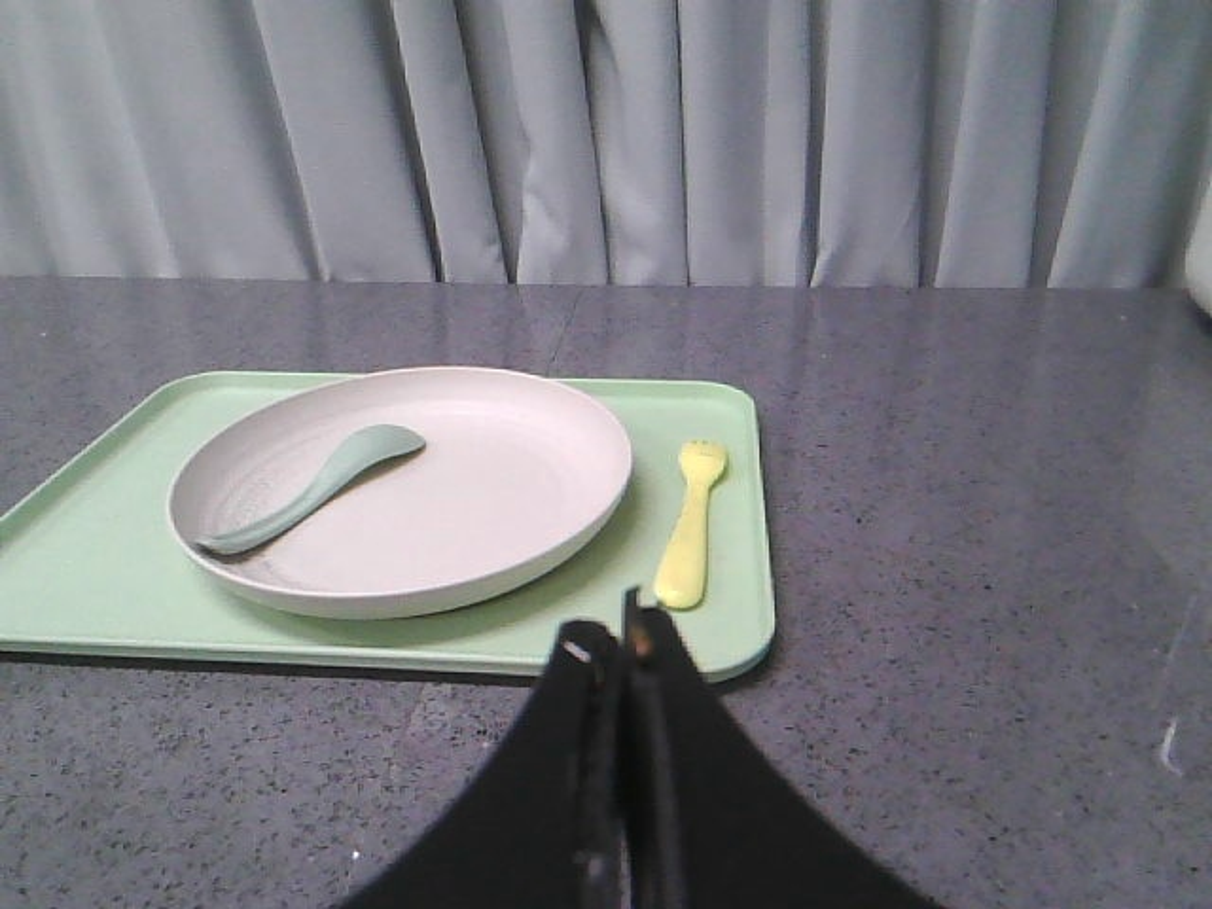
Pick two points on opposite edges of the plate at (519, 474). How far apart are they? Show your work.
Physical size ≈ 21.7 cm
Opposite edges: (171, 526), (631, 460)
Size in pixels = √((631 − 171)² + (526 − 460)²) = 465 px
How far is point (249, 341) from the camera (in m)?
0.713
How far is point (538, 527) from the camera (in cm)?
46.6
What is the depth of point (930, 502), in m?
0.485
